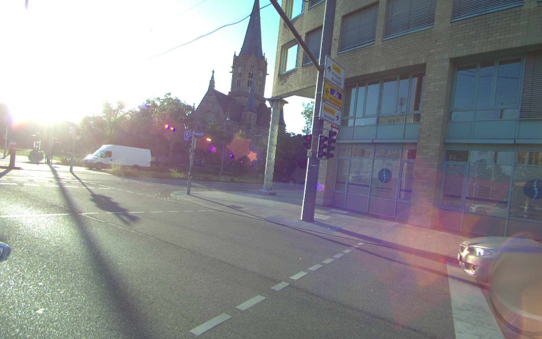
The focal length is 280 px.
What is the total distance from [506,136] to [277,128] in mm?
13036

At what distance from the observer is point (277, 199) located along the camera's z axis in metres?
17.7

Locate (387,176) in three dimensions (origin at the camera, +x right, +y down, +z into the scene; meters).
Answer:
(5.64, -0.04, 13.68)

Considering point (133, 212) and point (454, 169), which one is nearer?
point (133, 212)

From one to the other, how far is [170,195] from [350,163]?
32.6 feet

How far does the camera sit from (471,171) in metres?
11.3

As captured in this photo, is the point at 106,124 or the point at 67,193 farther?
the point at 106,124

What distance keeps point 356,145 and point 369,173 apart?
5.59ft

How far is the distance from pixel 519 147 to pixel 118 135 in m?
76.0

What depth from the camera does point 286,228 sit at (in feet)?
30.3

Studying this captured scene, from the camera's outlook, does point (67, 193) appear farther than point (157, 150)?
No

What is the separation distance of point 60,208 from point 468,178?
14.2 metres

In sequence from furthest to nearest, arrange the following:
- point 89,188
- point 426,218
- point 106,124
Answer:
point 106,124 → point 89,188 → point 426,218

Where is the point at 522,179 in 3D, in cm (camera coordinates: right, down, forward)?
(923, 9, 1029)

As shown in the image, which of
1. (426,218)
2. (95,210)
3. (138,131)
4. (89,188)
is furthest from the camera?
(138,131)

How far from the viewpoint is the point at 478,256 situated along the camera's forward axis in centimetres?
523

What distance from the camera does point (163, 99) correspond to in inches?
1773

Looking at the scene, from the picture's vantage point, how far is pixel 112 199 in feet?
34.1

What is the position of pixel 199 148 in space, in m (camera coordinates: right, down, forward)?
(-13.45, -5.05, 51.52)

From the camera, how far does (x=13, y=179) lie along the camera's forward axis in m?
12.3

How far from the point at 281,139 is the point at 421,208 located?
6118 centimetres

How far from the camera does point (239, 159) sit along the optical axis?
2399 inches

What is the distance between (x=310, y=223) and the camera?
1036 centimetres
